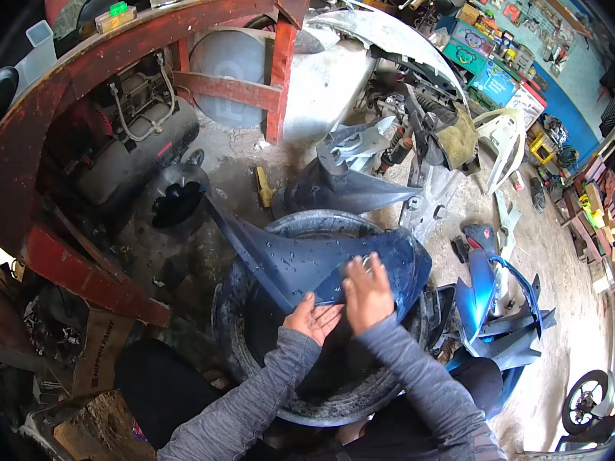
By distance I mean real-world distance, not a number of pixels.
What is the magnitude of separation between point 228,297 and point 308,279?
159 millimetres

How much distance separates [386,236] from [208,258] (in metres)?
0.473

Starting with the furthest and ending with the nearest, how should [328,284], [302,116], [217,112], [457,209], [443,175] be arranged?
[457,209], [217,112], [302,116], [443,175], [328,284]

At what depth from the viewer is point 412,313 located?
528 millimetres

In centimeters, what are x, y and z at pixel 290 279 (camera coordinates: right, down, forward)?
(-2.8, 8.0, 38.5)

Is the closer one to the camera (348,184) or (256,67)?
(348,184)

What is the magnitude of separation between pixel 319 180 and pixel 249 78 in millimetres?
474

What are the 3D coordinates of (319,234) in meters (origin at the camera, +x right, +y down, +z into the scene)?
(0.031, 0.010, 0.587)

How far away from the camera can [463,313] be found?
1.974 ft

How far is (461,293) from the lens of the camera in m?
0.658

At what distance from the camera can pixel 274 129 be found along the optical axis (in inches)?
32.94

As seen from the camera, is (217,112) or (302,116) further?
(217,112)

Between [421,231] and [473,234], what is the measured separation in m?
0.430

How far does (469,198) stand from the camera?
1066mm

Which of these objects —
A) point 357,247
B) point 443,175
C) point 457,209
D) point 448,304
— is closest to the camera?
point 357,247

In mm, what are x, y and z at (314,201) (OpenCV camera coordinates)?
(22, -92, 747)

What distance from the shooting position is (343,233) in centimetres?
57.8

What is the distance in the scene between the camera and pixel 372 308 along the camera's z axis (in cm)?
34.1

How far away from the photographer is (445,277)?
82.5cm

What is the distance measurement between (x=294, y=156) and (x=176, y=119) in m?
0.490

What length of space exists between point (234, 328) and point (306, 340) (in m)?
0.194

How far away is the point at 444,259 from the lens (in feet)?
2.825
